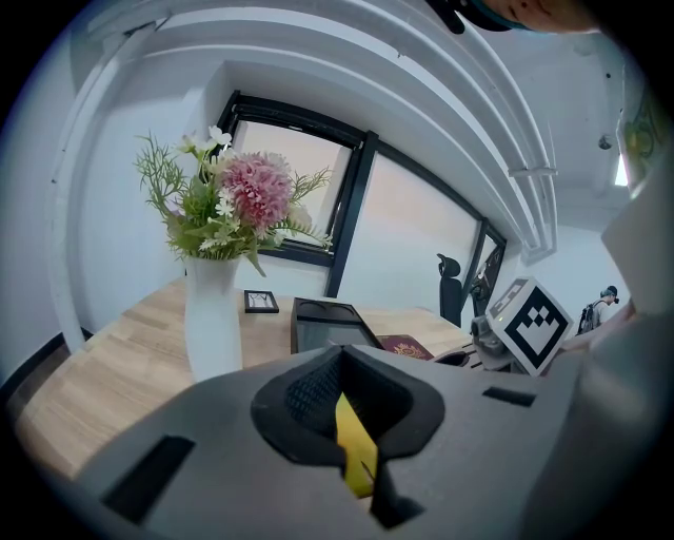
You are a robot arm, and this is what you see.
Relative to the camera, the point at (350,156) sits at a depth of 963mm.
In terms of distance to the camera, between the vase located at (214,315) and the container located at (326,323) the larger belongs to the container.
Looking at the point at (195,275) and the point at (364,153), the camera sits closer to the point at (195,275).
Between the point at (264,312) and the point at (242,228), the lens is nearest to the point at (242,228).
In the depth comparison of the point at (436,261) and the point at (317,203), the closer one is the point at (317,203).
